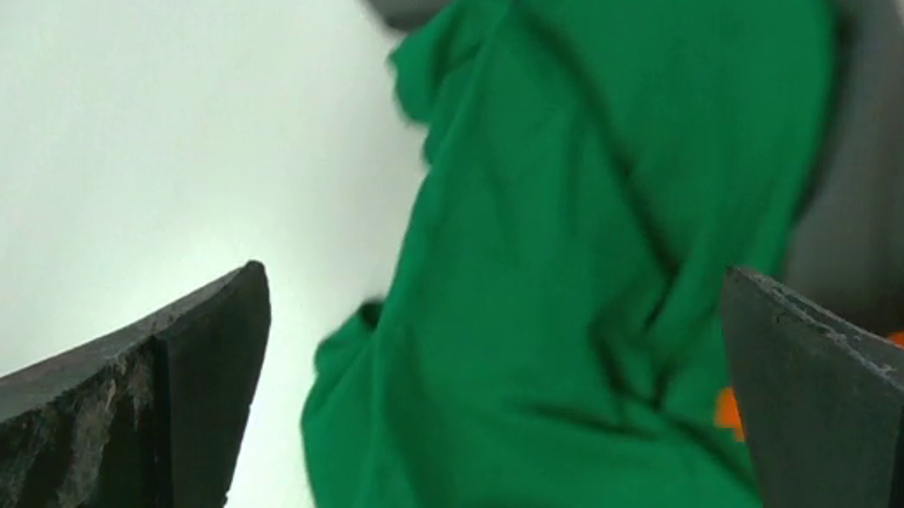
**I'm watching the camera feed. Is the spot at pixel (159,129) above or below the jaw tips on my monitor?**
Above.

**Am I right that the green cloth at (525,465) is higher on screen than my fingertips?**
No.

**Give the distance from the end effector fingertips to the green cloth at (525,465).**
22.3 cm.

